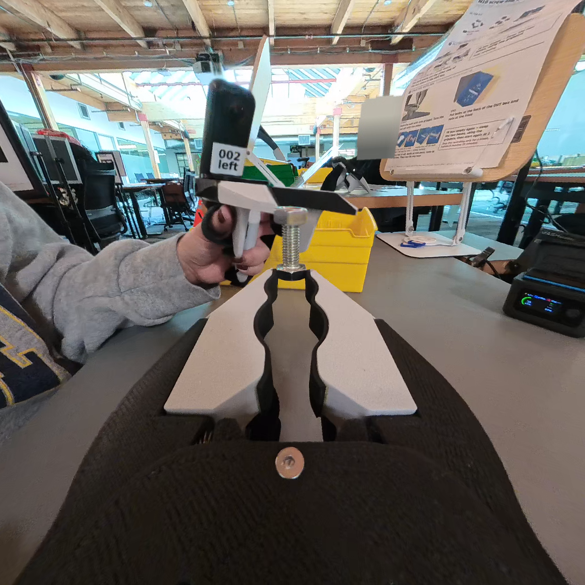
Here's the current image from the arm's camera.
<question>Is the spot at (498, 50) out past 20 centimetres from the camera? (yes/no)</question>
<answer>Yes.</answer>
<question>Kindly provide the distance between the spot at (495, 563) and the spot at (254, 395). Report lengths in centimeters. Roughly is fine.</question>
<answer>Roughly 5 centimetres in a straight line.</answer>
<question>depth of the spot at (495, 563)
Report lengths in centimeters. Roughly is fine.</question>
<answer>The spot at (495, 563) sits about 4 centimetres away.</answer>
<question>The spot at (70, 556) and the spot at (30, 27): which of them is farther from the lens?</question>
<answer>The spot at (30, 27) is deeper.</answer>
